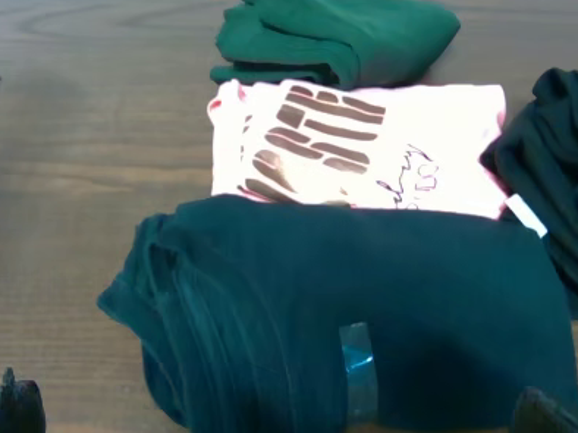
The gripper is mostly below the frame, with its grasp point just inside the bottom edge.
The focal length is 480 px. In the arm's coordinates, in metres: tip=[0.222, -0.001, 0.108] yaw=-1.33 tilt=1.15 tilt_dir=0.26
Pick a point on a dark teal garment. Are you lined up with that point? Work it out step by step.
Dark teal garment: pixel (242, 285)
Where the gripper would land if it went straight down: below the image
Gap right in the image ≈ -0.019 m
Gap up in the image ≈ 0.092 m
Image right, in the arm's axes = (cos(yaw), sin(yaw)) = (cos(-1.33), sin(-1.33)) = (0.238, -0.971)
Image up, in the arm's axes = (-sin(yaw), cos(yaw)) = (0.971, 0.238)
Move = gap right × image right + gap up × image up = -0.019 × (0.238, -0.971) + 0.092 × (0.971, 0.238) = (0.085, 0.040) m
New position = tip + move = (0.222, -0.001) + (0.085, 0.040) = (0.307, 0.039) m
Distance to move = √(0.085² + 0.040²) = 0.094 m
Lined up (within 0.02 m)? 0.094 ≥ 0.02, so no
